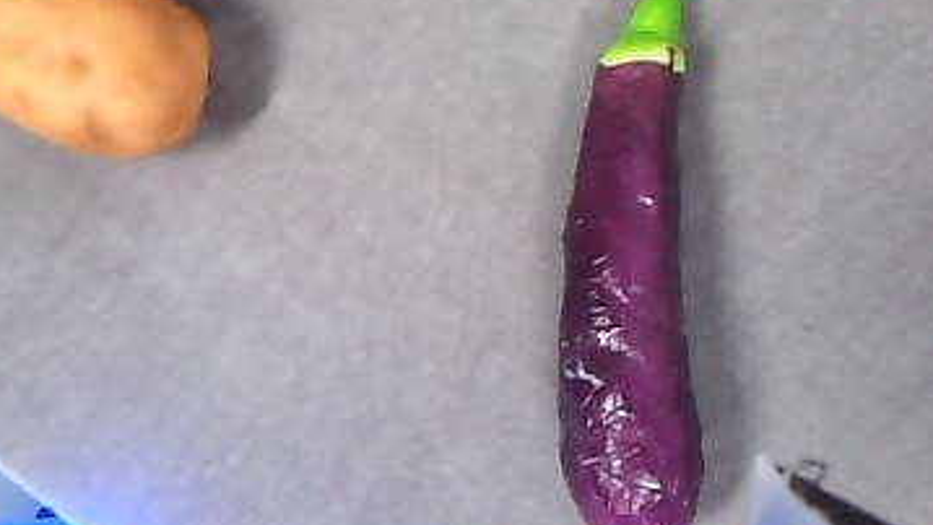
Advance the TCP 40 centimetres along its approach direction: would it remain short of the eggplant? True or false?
false
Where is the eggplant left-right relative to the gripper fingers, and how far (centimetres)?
right by 7.7 centimetres
